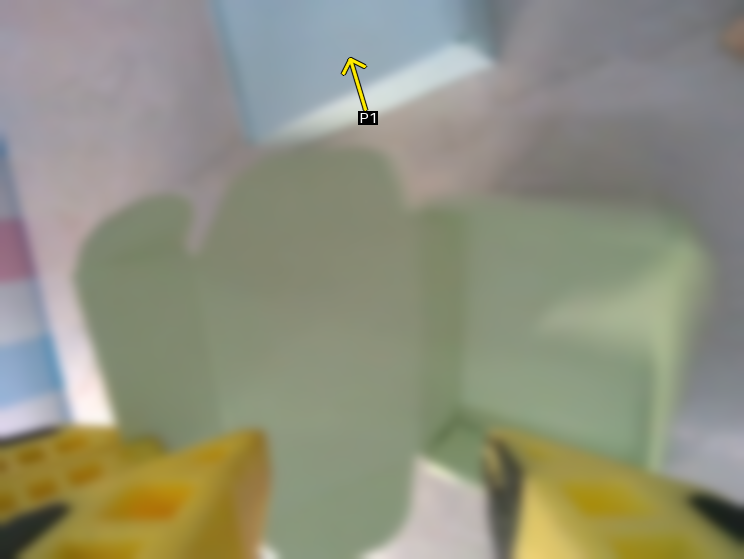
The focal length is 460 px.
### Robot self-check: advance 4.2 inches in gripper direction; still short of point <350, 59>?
Yes

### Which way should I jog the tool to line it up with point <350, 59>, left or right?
Left

